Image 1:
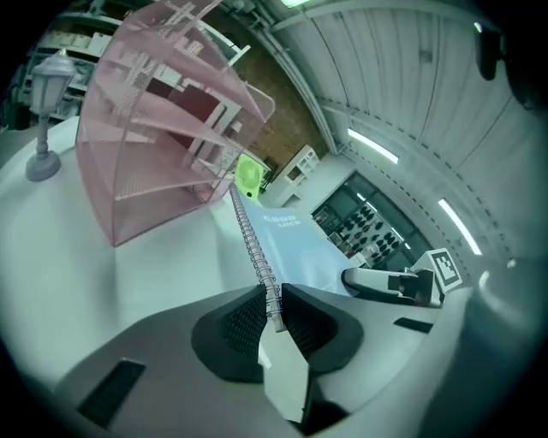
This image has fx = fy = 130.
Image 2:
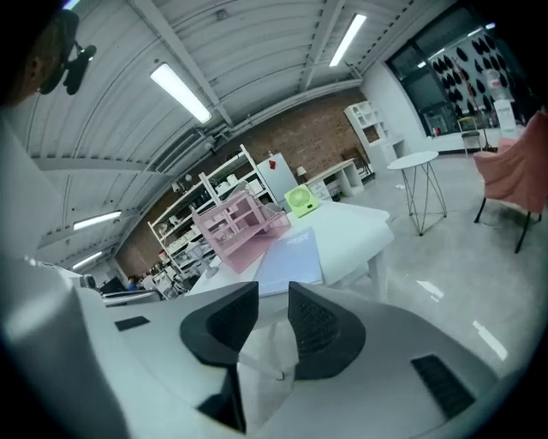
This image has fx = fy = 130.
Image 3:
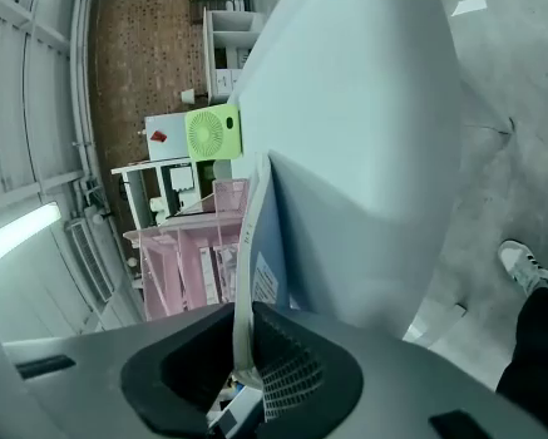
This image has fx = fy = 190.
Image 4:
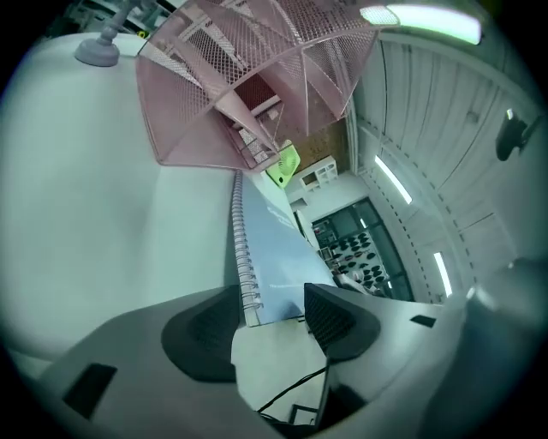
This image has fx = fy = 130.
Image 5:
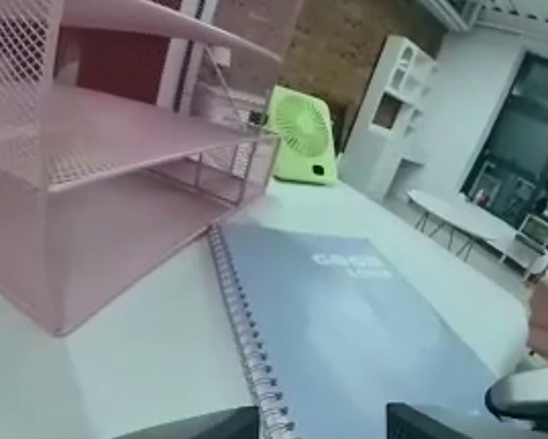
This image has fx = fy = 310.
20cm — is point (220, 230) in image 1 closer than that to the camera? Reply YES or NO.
NO

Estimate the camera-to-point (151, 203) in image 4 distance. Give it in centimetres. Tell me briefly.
Its depth is about 8.5cm.

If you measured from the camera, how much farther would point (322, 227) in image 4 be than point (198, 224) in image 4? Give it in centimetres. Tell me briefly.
The gap is 391.9cm.

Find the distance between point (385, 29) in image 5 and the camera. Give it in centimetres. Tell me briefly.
Roughly 319.0cm from the viewpoint.

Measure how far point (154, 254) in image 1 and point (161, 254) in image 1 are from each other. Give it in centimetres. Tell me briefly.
The distance is about 1.0cm.

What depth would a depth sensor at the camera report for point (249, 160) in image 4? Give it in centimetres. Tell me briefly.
Roughly 31.2cm.

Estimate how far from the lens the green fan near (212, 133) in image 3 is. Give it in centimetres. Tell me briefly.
41.9cm.

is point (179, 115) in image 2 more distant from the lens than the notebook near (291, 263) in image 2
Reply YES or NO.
YES

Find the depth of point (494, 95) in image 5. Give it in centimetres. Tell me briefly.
I'd say 312.4cm.

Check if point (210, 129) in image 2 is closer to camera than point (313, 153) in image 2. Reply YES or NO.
YES

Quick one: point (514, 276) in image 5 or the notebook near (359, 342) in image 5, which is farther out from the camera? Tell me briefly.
point (514, 276) in image 5

